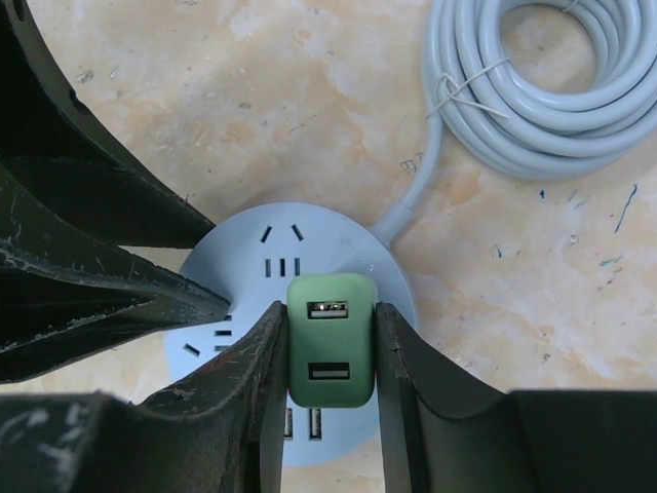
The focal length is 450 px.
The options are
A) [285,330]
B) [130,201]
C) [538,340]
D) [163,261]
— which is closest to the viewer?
[285,330]

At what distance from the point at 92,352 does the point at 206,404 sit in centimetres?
11.4

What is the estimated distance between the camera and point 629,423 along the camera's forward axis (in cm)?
3.2

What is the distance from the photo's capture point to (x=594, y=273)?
0.655ft

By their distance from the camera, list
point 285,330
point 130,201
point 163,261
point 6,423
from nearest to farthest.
point 6,423
point 285,330
point 130,201
point 163,261

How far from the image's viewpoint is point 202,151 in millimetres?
223

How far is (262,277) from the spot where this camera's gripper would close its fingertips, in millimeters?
49

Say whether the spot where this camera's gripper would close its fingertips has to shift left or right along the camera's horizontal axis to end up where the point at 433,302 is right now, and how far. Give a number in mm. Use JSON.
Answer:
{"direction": "right", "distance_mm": 47}

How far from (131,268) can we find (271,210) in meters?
0.064

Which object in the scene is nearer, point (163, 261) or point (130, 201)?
point (130, 201)

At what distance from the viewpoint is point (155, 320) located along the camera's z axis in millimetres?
169

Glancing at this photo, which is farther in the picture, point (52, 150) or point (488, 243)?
point (488, 243)

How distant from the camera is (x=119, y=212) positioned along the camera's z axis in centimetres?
17.3

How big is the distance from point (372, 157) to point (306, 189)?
0.115 feet

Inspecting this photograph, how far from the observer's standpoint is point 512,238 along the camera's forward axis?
0.671 feet

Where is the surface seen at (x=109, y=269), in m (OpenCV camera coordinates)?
(-0.063, 0.007, 0.131)

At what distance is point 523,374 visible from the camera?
202 millimetres

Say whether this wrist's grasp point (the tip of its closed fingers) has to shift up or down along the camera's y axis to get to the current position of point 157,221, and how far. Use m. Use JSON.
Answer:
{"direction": "up", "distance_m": 0.032}

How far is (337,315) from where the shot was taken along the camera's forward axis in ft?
0.432

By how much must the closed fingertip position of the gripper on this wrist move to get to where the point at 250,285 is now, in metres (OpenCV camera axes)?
(-0.035, -0.005, 0.038)

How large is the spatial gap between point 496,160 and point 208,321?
0.470 ft

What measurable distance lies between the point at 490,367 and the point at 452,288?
0.041 m

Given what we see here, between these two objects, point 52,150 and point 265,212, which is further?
point 265,212

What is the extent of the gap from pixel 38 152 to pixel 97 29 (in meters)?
0.122

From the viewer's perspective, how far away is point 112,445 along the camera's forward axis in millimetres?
34

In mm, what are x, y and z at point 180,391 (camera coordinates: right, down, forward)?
(-25, 25, 77)

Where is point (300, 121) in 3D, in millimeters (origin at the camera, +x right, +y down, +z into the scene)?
(-13, -61, 218)
